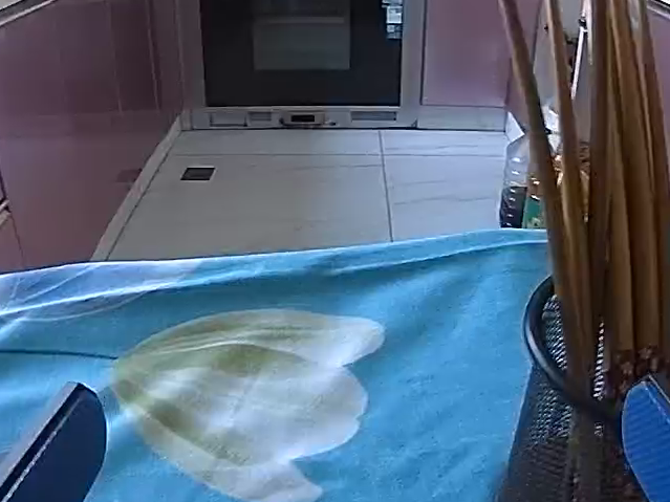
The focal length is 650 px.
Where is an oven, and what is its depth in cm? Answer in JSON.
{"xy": [305, 20], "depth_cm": 228.2}
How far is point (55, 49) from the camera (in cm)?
127.0
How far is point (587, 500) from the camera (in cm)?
17.6
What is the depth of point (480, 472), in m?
0.25
